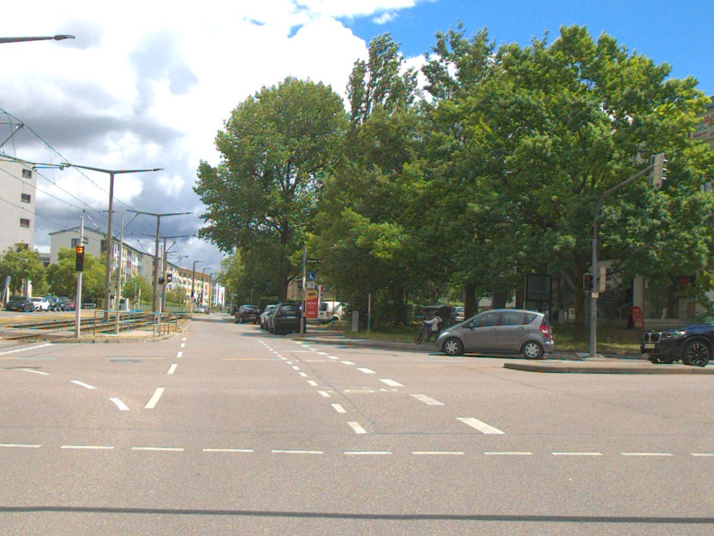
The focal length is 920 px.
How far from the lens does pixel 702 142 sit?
43234 millimetres

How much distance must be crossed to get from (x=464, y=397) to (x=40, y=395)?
21.4 feet

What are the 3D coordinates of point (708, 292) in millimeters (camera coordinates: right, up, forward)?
(15661, -1062, 42160)

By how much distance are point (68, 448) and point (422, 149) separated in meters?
40.5

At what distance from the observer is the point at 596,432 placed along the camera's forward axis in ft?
35.1

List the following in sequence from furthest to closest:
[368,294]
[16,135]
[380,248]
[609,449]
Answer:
[368,294] → [380,248] → [16,135] → [609,449]

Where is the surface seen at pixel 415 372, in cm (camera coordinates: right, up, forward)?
(125, -213, 1966)

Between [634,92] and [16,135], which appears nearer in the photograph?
[16,135]

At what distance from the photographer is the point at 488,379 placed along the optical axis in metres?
18.2

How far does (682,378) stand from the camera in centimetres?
1905

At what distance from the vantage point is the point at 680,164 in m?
35.1

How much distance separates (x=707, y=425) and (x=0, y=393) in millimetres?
9811

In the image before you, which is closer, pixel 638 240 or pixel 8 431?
pixel 8 431

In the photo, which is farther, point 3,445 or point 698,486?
point 3,445

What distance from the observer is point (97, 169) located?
59594 mm

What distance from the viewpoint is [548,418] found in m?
12.0

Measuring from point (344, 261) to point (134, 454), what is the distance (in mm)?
38692

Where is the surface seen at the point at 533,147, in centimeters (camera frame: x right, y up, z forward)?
(650, 423, 3446)

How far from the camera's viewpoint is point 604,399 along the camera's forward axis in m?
14.6

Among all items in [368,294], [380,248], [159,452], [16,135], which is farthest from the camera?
[368,294]

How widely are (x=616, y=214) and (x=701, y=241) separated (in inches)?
140

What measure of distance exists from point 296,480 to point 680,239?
94.9 feet

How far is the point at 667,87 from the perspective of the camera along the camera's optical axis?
34766 mm
